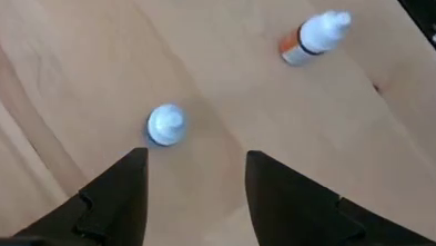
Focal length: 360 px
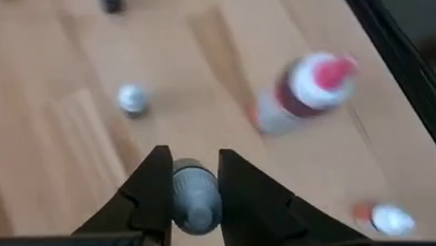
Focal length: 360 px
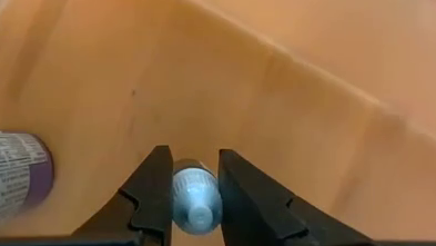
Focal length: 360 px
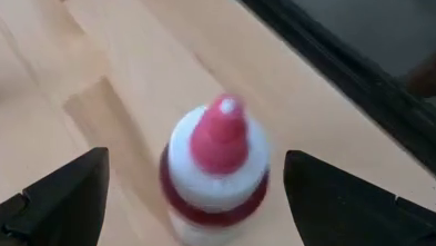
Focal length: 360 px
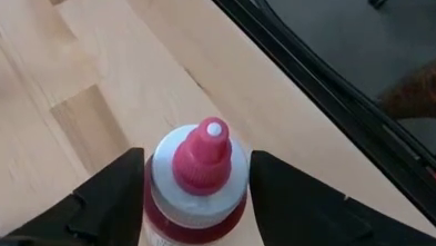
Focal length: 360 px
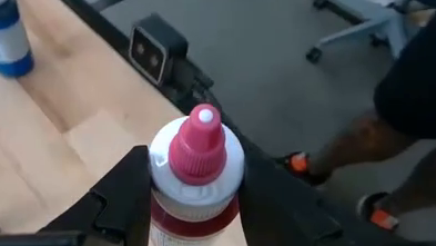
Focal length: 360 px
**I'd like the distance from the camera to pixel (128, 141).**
Approximately 11.9 inches.

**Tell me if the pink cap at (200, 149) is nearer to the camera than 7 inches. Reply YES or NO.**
YES.

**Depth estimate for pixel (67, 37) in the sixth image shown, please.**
Maybe 13.6 inches.

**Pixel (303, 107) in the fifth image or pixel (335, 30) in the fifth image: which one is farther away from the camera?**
Pixel (335, 30) in the fifth image is deeper.

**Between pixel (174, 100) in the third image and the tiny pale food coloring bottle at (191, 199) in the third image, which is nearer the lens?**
The tiny pale food coloring bottle at (191, 199) in the third image, by the look of it.

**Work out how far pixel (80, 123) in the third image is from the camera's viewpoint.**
Approximately 5.8 inches.

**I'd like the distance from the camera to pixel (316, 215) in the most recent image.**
Approximately 2.8 inches.

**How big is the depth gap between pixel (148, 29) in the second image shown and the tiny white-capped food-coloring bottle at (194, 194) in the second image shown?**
Depth difference is 7.8 inches.

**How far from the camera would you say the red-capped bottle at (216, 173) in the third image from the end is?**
That's 3.6 inches.

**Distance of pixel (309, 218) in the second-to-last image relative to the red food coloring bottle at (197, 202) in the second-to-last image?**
Best guess: 1.3 inches.

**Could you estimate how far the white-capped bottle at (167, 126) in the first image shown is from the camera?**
Close to 6.1 inches.

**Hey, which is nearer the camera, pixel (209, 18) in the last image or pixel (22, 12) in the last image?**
Pixel (22, 12) in the last image is the nearer one.

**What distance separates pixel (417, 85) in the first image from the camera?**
About 9.5 inches from the camera.

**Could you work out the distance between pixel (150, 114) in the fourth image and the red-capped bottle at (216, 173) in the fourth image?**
Straight line: 5.0 inches.

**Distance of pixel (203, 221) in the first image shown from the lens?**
Depth: 7.8 inches.

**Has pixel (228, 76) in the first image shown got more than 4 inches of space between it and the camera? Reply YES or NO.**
YES.

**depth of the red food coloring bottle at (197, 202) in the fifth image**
Close to 3.8 inches.

